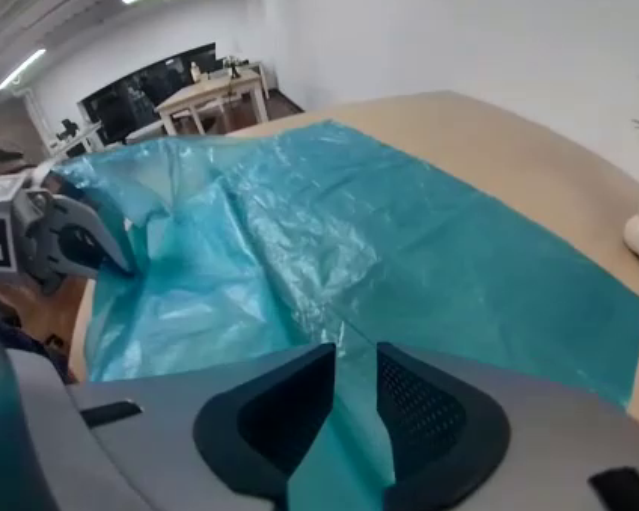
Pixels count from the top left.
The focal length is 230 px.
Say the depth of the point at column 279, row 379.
7 cm
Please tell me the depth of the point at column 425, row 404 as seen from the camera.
7 cm
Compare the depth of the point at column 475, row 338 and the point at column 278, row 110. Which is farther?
The point at column 278, row 110
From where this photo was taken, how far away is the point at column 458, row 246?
20 cm
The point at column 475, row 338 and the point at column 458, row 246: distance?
9 cm
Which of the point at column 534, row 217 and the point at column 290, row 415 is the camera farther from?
The point at column 534, row 217
